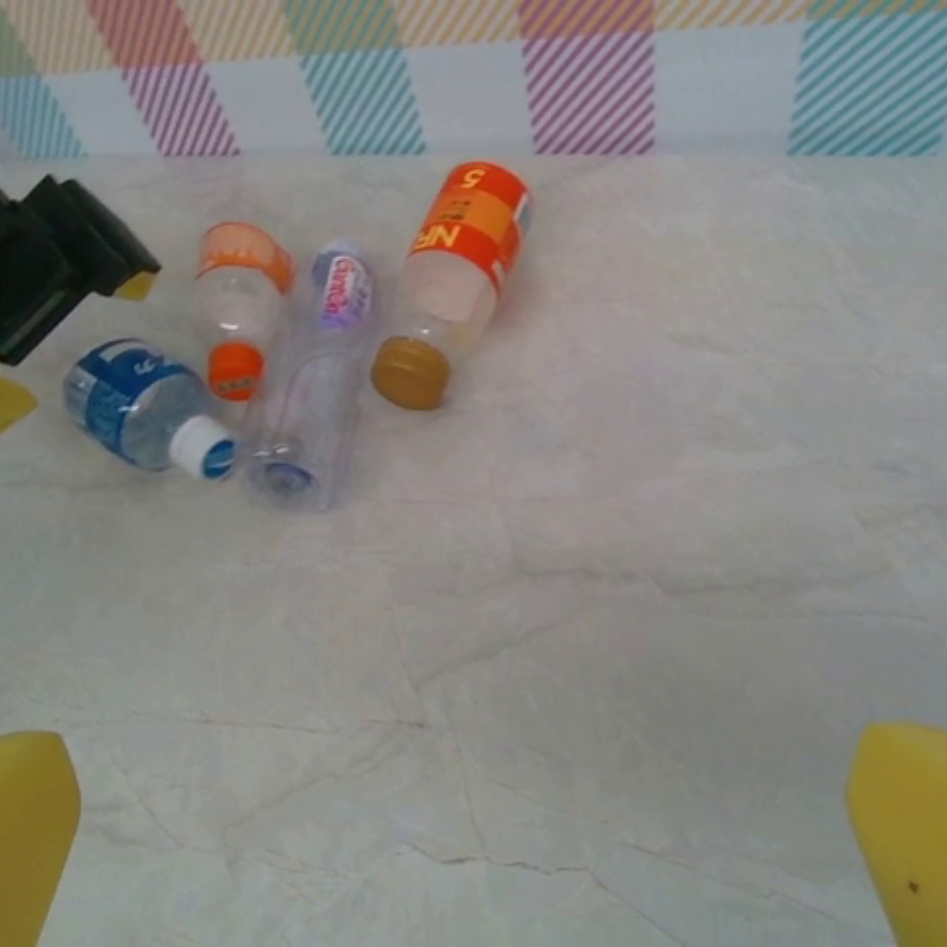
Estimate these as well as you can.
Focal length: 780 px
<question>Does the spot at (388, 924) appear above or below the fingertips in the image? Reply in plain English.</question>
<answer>The spot at (388, 924) appears below the fingertips in the image.</answer>
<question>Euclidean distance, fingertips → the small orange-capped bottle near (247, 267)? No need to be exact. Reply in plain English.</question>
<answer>0.41 meters from the fingertips.</answer>
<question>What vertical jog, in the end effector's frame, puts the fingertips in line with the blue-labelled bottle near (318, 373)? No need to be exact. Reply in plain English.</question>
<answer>You'd move 0.06 meters down.</answer>
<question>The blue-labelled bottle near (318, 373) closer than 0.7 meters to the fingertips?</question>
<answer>yes</answer>
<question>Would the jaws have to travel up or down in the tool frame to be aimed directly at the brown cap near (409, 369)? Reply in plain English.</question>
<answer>It's down in the gripper's frame.</answer>
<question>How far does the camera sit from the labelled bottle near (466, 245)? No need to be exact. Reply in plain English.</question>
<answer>It's roughly 0.42 meters from the lens.</answer>
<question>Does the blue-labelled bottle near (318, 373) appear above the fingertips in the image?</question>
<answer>Yes.</answer>
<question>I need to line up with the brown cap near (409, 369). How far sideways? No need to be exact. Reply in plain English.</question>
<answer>From here, 0.02 meters left.</answer>
